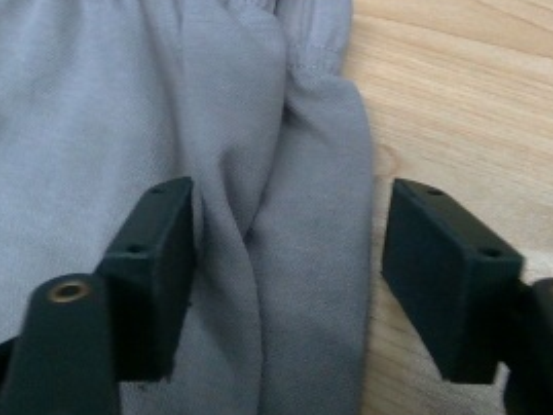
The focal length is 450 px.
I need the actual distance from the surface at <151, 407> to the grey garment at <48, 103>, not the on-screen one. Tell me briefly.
Close to 8.3 cm.
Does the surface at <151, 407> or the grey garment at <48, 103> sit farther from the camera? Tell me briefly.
The grey garment at <48, 103> lies farther out.
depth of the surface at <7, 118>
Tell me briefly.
11.5 cm from the camera.
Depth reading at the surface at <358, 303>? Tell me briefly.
Estimated at 9.1 cm.
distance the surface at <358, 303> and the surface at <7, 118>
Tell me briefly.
10.1 cm
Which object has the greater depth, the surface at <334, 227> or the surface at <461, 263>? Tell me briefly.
It would be the surface at <334, 227>.
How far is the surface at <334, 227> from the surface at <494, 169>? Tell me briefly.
Best guess: 5.3 cm.
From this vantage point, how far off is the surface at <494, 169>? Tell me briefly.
12.2 cm from the camera.
